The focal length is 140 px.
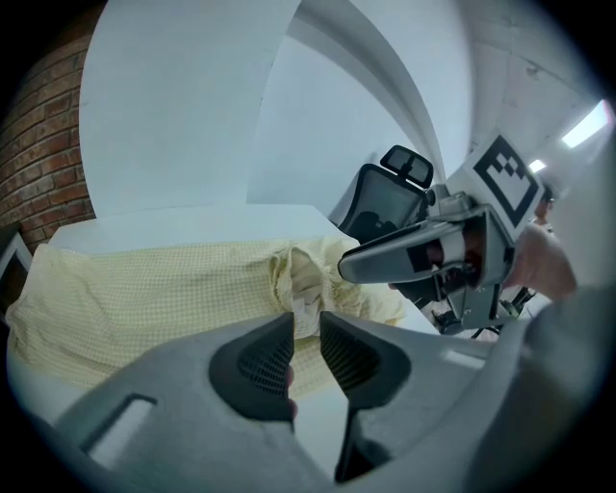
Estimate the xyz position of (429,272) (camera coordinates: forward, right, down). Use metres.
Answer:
(0.088, 0.091, 0.022)

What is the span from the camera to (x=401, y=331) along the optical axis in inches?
2.56

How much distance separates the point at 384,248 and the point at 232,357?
0.379 ft

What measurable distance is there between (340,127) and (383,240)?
0.713 metres

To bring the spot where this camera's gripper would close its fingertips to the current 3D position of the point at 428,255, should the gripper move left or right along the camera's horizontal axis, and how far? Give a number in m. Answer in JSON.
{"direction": "right", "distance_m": 0.080}

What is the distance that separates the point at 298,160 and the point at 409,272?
64.0 centimetres

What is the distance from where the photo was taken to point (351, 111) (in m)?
0.532

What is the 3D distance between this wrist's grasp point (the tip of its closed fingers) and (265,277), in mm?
128

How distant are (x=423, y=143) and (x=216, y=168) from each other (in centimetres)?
176.1

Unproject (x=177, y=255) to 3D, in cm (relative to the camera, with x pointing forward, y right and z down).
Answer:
(19.1, -21.2, 2.1)

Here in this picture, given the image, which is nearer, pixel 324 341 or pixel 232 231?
pixel 324 341

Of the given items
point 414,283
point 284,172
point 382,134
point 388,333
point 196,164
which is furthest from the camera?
point 382,134

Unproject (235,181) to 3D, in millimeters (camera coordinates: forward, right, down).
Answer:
(335, -183, -158)

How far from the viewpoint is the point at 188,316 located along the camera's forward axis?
133 millimetres

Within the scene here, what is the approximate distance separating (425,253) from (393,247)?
24mm

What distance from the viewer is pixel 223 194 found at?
0.338 m

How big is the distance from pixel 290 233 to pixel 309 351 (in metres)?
0.250

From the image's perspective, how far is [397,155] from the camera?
757 mm

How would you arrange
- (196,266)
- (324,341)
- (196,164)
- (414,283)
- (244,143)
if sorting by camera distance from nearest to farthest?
(324,341), (414,283), (196,266), (196,164), (244,143)

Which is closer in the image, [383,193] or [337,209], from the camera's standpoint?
[383,193]

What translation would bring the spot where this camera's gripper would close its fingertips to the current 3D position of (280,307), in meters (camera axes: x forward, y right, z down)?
(0.072, -0.043, 0.033)

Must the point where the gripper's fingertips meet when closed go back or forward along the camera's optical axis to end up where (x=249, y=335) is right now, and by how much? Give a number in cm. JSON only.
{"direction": "back", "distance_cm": 4.1}

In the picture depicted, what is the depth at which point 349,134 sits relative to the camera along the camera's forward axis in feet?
2.044

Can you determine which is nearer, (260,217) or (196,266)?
(196,266)

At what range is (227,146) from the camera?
10.64 inches

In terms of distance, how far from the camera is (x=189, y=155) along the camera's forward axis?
23.4cm

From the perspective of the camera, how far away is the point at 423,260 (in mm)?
88
